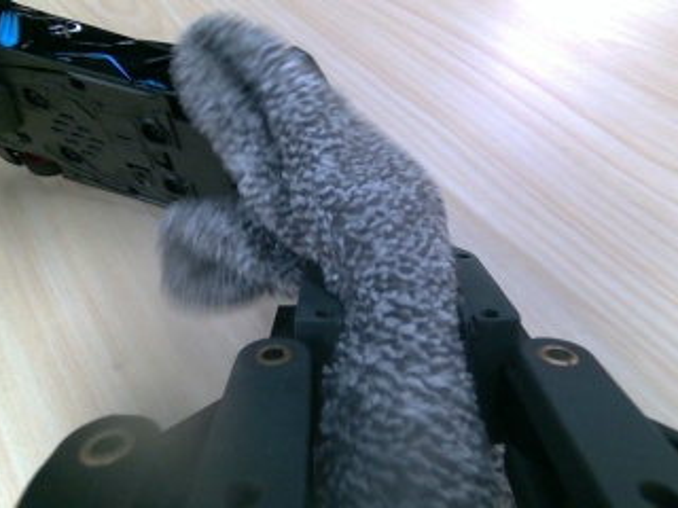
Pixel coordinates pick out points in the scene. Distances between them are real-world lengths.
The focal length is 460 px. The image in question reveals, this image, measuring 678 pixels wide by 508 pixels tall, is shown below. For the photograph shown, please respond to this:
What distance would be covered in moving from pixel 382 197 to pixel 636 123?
17.8 cm

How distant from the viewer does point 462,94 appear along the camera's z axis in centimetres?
22.1

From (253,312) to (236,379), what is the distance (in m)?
0.11

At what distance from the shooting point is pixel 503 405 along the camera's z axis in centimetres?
7.5

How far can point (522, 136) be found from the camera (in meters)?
0.20

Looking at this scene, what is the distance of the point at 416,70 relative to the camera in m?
0.23

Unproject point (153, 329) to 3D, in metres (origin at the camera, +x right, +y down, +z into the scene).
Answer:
(-0.068, 0.028, 0.171)

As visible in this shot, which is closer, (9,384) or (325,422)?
(325,422)

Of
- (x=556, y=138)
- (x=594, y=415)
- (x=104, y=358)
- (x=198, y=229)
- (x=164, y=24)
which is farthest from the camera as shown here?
(x=164, y=24)

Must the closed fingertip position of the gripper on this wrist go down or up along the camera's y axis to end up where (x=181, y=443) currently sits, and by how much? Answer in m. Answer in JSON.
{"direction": "down", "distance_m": 0.019}

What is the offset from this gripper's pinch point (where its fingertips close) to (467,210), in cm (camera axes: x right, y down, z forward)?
(4.1, -2.4, 7.4)

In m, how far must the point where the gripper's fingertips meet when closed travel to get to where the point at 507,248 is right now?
0.08

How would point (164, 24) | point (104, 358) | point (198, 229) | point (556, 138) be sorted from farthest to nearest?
point (164, 24), point (556, 138), point (104, 358), point (198, 229)

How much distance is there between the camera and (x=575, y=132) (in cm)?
20.3

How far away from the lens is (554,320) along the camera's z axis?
0.524 ft

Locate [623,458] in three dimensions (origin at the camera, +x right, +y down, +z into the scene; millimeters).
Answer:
(31, 22, 49)

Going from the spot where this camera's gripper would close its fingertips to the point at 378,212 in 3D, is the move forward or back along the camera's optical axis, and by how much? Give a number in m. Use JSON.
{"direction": "back", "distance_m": 0.027}

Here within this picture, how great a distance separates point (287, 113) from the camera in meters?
0.10

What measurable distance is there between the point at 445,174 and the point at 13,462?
0.19 metres

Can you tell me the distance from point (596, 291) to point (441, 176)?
0.07 meters

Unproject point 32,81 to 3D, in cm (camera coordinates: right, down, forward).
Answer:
(-9.8, -5.5, 14.8)

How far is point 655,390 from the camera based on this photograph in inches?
5.70

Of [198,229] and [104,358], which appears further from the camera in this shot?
[104,358]

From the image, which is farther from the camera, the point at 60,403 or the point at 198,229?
the point at 60,403

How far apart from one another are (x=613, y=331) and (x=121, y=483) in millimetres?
158

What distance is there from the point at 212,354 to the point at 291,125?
0.10m

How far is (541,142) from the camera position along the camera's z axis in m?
0.20
